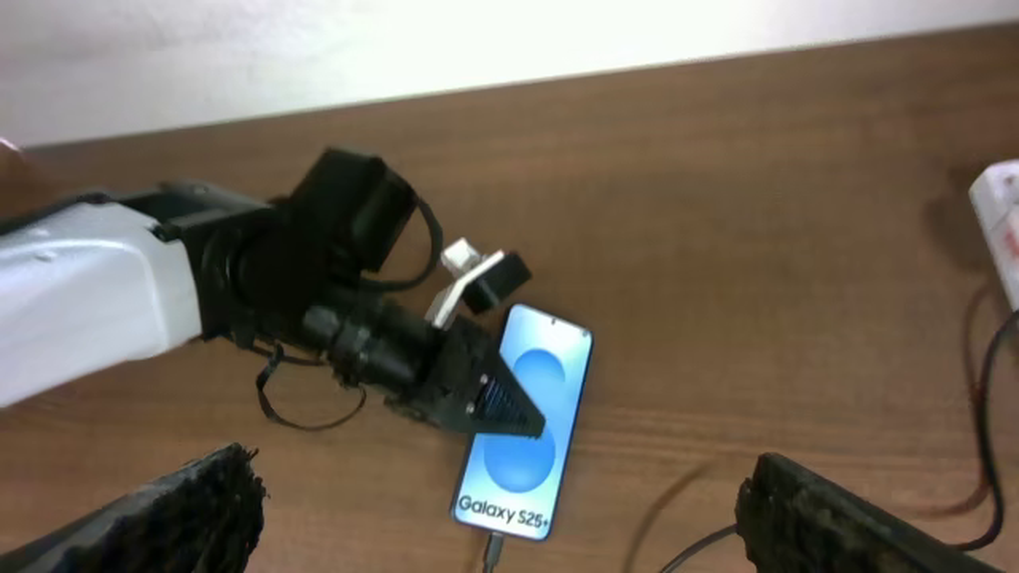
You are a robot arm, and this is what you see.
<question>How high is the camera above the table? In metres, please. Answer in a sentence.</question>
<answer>It's 0.404 metres up.</answer>
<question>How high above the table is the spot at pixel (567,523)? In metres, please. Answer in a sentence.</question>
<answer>Its height is 0.000 metres.</answer>
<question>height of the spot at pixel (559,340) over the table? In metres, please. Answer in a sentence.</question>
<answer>It's 0.016 metres up.</answer>
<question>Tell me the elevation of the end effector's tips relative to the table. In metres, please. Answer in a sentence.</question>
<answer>I'd estimate 0.307 metres.</answer>
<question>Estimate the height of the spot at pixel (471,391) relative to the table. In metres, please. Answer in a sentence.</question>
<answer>Its height is 0.115 metres.</answer>
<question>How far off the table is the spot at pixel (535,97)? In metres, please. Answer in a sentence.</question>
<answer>It's 0.000 metres up.</answer>
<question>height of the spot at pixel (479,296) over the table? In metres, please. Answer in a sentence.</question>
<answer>It's 0.100 metres up.</answer>
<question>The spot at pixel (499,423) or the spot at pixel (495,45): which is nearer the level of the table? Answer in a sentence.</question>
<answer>It's the spot at pixel (495,45).</answer>
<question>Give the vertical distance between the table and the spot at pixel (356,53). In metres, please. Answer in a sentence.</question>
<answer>It's 0.070 metres up.</answer>
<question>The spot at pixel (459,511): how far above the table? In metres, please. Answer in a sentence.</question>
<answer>It's 0.020 metres up.</answer>
